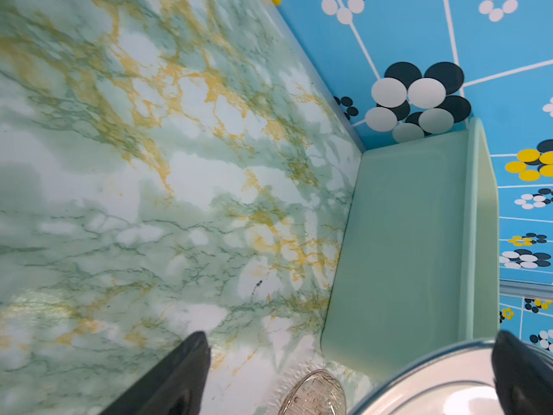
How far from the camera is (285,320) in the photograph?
0.360 m

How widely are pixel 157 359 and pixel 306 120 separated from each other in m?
0.279

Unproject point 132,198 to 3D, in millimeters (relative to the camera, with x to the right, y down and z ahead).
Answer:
(-101, -8, 249)

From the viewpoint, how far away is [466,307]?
272mm

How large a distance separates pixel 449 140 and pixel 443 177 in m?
0.056

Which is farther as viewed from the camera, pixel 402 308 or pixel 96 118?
pixel 402 308

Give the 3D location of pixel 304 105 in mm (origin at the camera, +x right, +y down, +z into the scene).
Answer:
(39, -128, 380)

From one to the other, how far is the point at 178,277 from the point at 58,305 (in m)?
0.072

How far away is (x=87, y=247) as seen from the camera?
23.2 cm

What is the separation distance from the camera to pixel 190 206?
11.01 inches

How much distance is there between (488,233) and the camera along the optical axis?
47.7 cm

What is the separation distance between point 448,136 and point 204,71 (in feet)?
1.049

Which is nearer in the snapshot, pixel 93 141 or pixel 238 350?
pixel 93 141

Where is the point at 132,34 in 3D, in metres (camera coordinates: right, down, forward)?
(-0.106, -0.124, 0.245)

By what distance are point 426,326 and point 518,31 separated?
0.332 m

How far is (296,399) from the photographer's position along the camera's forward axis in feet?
1.217

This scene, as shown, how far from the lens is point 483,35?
28.2 cm

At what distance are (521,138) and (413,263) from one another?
26.7cm

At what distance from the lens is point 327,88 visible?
440mm

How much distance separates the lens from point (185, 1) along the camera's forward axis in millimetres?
271

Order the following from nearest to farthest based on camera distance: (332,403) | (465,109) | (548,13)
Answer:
(548,13)
(465,109)
(332,403)

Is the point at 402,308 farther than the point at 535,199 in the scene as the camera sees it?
No

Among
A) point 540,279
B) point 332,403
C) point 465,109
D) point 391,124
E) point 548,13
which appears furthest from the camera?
point 540,279
